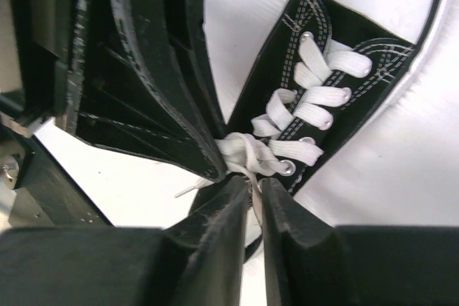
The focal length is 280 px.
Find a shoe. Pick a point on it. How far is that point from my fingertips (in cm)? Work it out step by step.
Where the fingertips would meet: at (254, 184), depth: about 14.9 cm
Shoe: at (349, 43), depth: about 14.5 cm
Forward = object depth - fingertip depth = 14.5 - 14.9 = -0.4 cm
Right of the fingertips: about 5.0 cm
Down from the fingertips: about -7.4 cm
Straight-line distance = sqrt(forward^2 + right^2 + down^2) = sqrt((-0.4)^2 + 5.0^2 + (-7.4)^2) = 8.9 cm
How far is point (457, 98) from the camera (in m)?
0.163
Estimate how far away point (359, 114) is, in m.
0.157
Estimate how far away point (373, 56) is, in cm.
14.2
